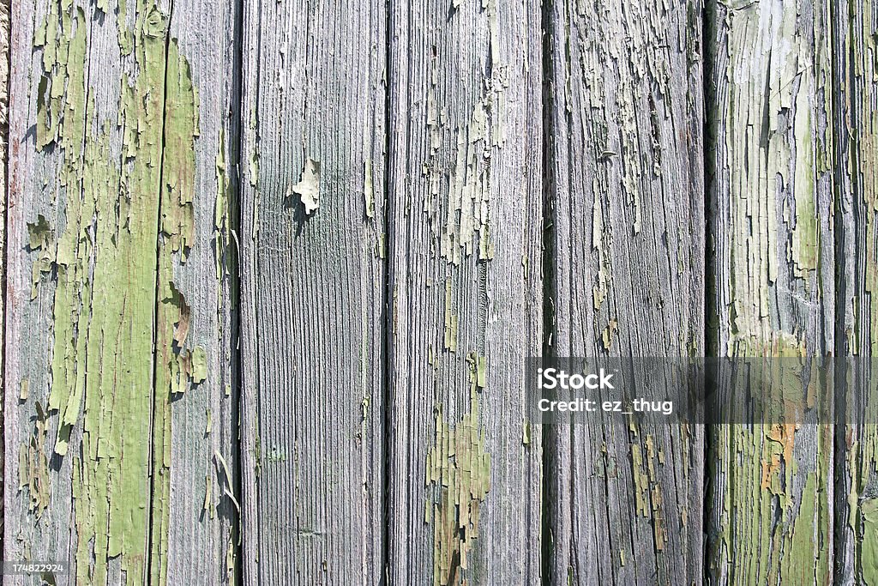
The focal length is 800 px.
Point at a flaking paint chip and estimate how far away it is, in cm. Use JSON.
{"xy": [309, 186], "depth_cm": 50.0}
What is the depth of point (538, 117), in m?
0.504
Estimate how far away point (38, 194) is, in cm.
50.2
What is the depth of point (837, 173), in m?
0.502
